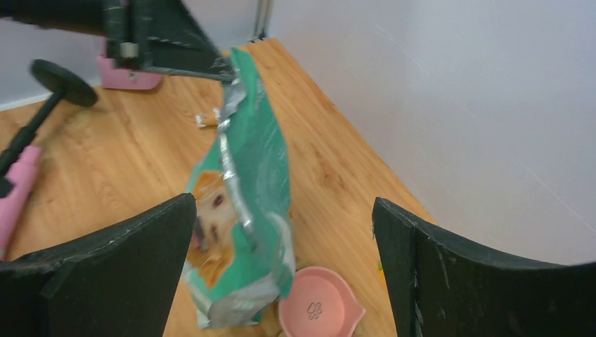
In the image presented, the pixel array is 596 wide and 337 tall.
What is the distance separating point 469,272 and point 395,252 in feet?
0.161

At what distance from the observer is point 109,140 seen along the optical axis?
57.6 cm

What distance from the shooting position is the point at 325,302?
1.645 ft

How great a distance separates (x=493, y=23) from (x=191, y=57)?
431mm

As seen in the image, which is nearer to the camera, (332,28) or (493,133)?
(493,133)

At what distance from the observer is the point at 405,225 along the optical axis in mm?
104

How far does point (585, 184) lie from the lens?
1.400 feet

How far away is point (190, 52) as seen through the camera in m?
0.248

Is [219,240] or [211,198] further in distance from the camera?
[211,198]

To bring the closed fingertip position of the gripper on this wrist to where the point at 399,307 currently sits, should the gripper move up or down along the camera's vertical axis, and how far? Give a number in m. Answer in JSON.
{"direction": "down", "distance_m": 0.033}

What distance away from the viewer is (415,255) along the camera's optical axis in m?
0.094

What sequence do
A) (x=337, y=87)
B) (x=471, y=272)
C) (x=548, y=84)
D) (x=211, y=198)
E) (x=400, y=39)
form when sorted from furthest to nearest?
(x=337, y=87)
(x=400, y=39)
(x=548, y=84)
(x=211, y=198)
(x=471, y=272)

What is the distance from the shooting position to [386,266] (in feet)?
0.412

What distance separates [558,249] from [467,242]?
1.863ft

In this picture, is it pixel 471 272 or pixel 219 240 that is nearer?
pixel 471 272

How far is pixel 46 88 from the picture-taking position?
549 millimetres

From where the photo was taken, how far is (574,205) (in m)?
0.448

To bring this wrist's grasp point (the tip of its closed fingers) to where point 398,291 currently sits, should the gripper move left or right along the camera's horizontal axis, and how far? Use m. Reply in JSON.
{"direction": "right", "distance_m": 0.044}

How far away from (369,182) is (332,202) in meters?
0.109

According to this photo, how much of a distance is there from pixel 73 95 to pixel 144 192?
0.746 ft

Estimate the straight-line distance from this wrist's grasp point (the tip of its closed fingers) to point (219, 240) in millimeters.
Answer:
127

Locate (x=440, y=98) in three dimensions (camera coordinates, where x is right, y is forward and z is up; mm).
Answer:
(263, 541, 123)

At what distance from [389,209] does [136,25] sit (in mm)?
209

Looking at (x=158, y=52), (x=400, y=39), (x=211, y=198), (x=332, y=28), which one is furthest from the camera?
(x=332, y=28)

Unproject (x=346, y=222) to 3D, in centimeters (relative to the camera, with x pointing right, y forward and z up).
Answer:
(10.6, 61.3, -11.4)

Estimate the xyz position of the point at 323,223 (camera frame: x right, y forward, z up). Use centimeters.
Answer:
(5.7, 59.9, -11.3)

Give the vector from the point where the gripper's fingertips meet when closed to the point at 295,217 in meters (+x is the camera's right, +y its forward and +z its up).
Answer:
(0.007, 0.442, -0.081)
